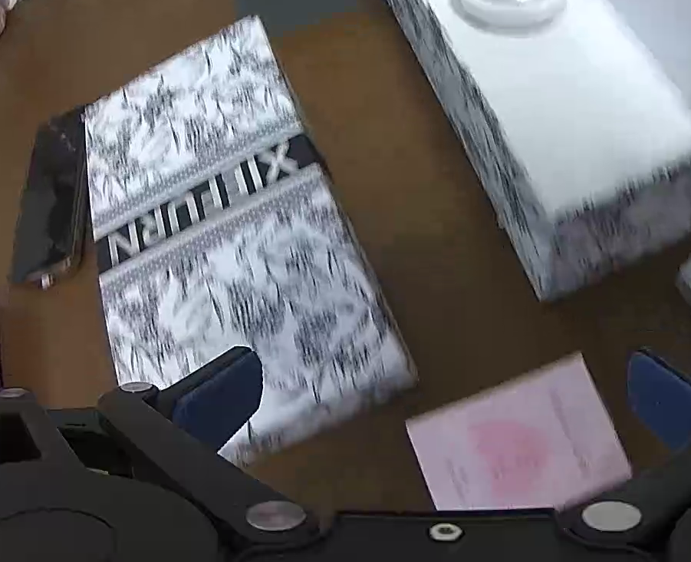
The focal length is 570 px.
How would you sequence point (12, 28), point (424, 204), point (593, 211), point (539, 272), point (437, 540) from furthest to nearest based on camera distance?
point (12, 28), point (424, 204), point (539, 272), point (593, 211), point (437, 540)

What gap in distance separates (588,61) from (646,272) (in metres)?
0.153

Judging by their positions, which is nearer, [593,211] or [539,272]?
[593,211]

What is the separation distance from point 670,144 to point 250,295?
26.2 centimetres

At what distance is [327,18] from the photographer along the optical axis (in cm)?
40.8

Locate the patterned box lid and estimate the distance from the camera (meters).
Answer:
(231, 228), 0.317 meters

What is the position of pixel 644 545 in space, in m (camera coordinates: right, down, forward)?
(0.033, 0.032, 0.053)

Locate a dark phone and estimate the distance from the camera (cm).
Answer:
(51, 197), 41.0 cm

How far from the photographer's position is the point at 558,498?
0.243 m

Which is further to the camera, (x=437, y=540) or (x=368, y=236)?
(x=368, y=236)

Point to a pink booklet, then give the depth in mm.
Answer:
[515,447], 256 mm

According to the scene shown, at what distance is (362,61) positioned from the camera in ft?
1.255

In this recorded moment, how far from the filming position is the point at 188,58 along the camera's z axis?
1.252 feet

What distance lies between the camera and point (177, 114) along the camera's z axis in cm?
36.3

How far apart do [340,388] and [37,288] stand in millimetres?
277

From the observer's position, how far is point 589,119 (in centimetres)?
31.5

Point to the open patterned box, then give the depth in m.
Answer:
(646, 228), 0.241 m

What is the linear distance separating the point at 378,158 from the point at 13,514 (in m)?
0.316

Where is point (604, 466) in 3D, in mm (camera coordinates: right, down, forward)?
(120, 92, 241)

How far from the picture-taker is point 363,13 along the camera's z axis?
399mm

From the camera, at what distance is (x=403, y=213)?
0.333 metres
